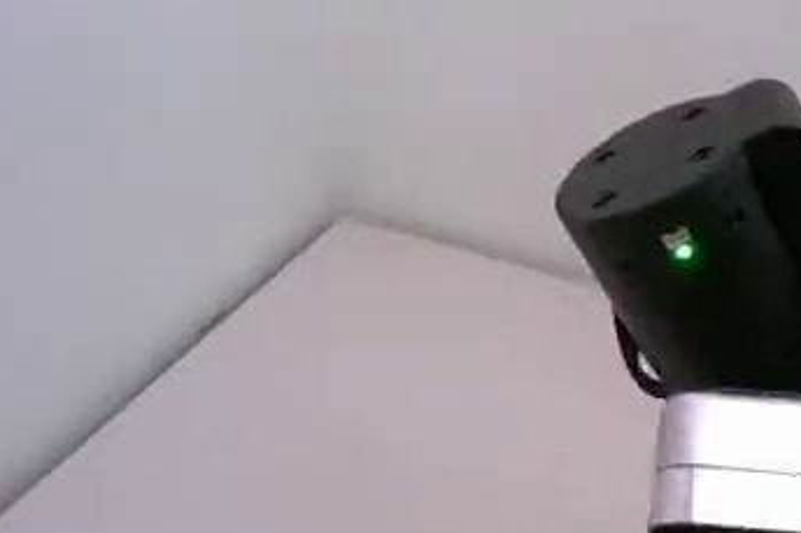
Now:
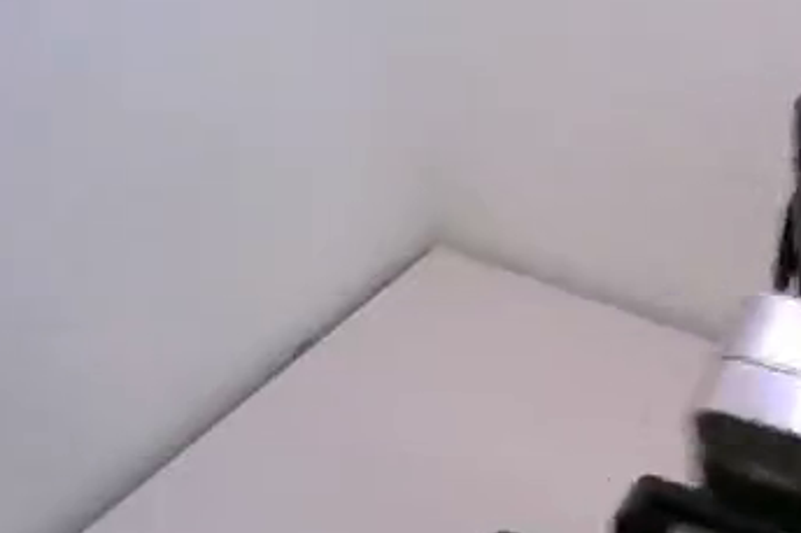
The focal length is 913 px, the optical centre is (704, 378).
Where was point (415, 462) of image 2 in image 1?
[334, 437]
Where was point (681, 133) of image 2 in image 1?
[583, 84]
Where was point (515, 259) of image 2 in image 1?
[426, 225]
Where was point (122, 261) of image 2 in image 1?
out of view
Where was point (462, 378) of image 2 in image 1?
[377, 349]
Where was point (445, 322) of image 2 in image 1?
[357, 294]
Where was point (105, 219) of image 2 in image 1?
out of view
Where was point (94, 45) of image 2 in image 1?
out of view
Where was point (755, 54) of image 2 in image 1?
out of view
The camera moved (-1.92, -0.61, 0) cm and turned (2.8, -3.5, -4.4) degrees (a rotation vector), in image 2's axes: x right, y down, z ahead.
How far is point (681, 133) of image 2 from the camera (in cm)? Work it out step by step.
Same point in image 1: (583, 84)
Lens distortion: small
Corrected for the turn = (583, 84) rotated by (-2.8, 3.5, 4.4) degrees = (661, 128)
Disparity in x = 661 − 681 = -20 px
Pixels from centre = 661 − 704 = -43 px
Depth = (focal length × move right − pixels from centre × move ahead) ÷ disparity = (913 × (-1.92) − (-43) × 0) ÷ (-20) = (-1752.96 − 0) ÷ (-20) = -1752.96 ÷ (-20) = 87.6 cm
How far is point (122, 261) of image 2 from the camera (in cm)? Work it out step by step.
Same point in image 1: out of view, so can't triangulate
Depth by eye ≈ 55.3 cm
